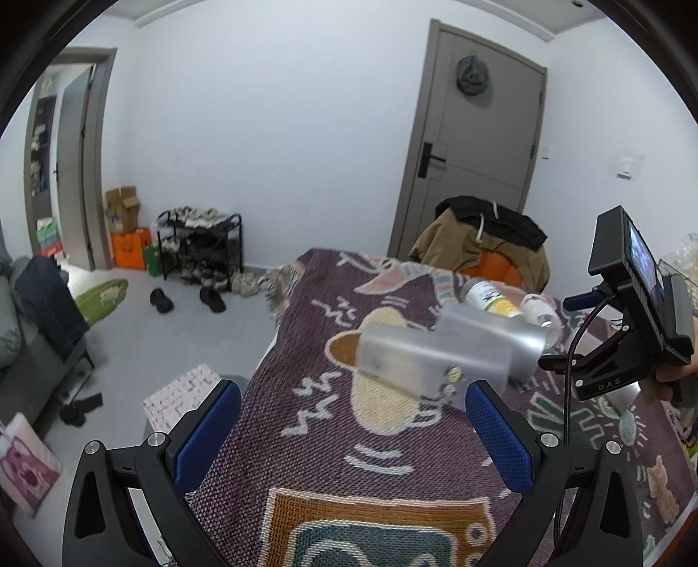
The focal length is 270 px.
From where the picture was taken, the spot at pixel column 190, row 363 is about 1.14 meters away.
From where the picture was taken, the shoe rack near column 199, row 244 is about 1.56 meters away.
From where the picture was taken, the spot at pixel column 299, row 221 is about 1.67 meters away.
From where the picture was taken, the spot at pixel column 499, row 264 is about 1.01 meters away.
